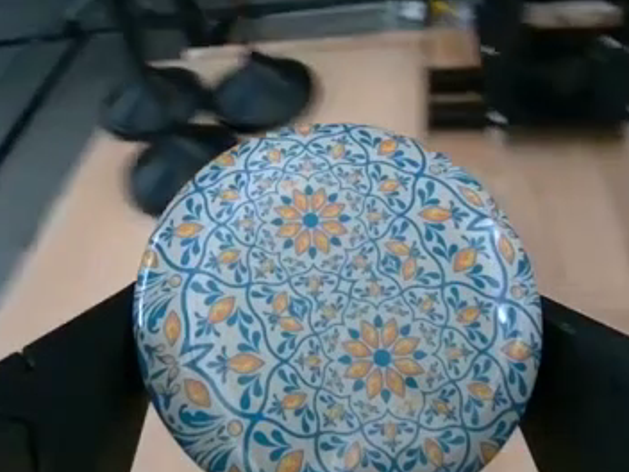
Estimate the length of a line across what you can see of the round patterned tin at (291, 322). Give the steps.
True size ≈ 5.9 cm
Edges: (134, 322), (542, 322)
Size in pixels = 542 − 134 = 408 px
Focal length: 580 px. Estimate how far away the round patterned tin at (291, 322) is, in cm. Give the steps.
Depth = focal length × true size ÷ size in pixels = 580 × 5.9 ÷ 408 = 8.4 cm
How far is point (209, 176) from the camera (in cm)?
9.5
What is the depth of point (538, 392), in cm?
8.8
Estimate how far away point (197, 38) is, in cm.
231.9
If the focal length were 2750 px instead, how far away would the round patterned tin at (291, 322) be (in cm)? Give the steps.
Depth = focal length × true size ÷ size in pixels = 2750 × 5.9 ÷ 408 = 39.8 cm
